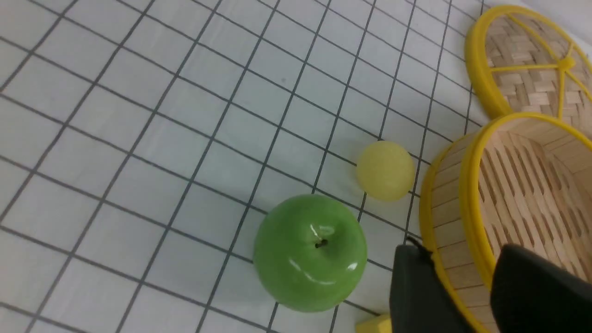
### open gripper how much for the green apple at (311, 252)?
The green apple at (311, 252): about 75 mm.

